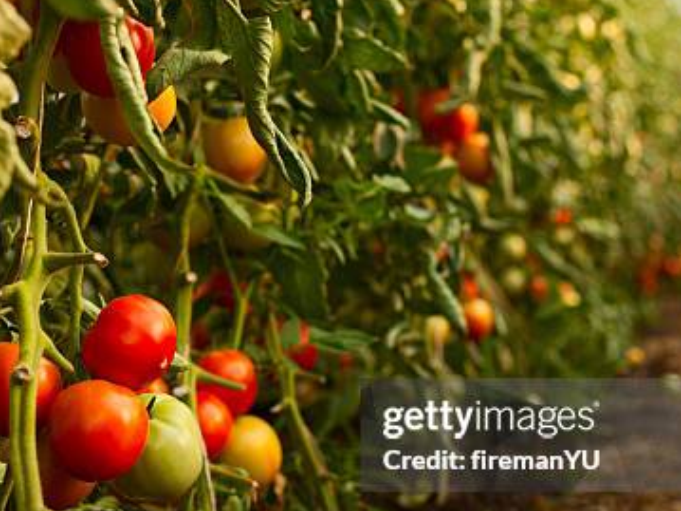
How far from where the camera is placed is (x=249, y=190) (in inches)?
55.1

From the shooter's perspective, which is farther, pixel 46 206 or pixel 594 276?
pixel 594 276

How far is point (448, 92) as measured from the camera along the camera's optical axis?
188 centimetres

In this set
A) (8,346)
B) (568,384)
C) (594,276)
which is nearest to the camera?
(8,346)

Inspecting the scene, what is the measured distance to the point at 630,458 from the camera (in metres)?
2.50

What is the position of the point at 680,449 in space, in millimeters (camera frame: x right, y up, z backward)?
(708, -405, -2572)

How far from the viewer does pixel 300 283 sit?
1393 mm

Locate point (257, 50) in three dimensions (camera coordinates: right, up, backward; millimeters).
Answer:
(-63, 153, -910)

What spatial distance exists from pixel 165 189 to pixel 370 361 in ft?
1.96

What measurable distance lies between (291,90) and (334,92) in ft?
0.27

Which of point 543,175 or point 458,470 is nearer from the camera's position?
point 458,470

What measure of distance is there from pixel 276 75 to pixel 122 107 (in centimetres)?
59

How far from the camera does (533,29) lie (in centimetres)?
230

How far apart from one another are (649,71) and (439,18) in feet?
9.36

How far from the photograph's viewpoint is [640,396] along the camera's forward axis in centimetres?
293

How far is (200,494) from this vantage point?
45.9 inches

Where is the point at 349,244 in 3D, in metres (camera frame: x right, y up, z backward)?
(0.01, 0.01, -1.44)

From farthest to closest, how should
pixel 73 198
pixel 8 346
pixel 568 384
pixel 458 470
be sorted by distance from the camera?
pixel 568 384 > pixel 458 470 > pixel 73 198 > pixel 8 346

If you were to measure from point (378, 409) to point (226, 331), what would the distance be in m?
0.25

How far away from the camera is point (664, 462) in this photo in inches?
97.7

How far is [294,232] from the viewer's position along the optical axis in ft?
4.46

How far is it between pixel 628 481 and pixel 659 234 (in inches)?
125

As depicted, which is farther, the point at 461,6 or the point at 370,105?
the point at 461,6
